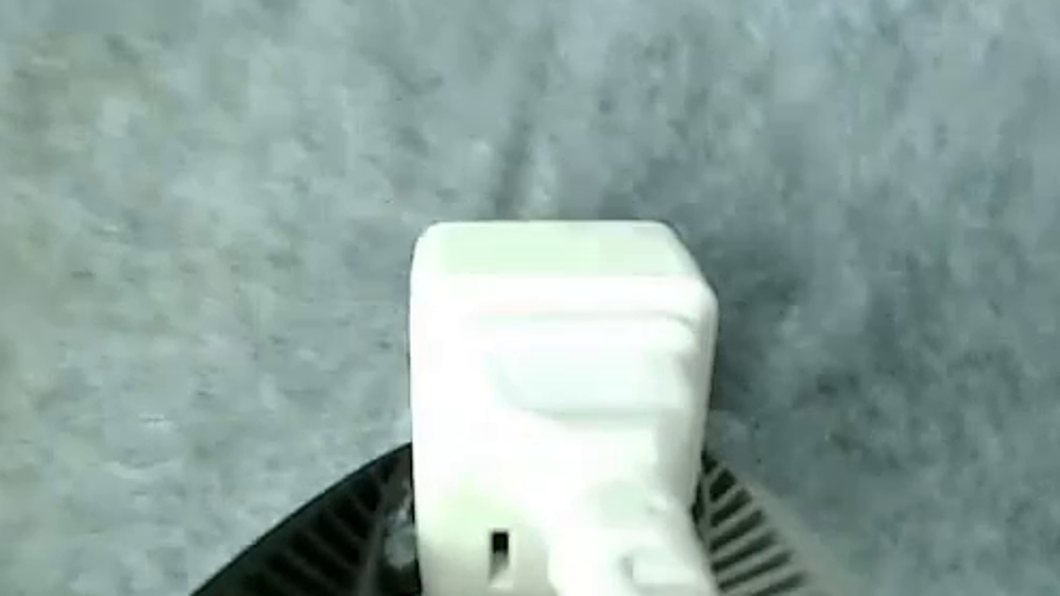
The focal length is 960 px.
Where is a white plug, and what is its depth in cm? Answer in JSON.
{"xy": [560, 334], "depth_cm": 10.0}
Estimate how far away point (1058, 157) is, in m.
0.123
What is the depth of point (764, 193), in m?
0.129
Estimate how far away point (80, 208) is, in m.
0.138
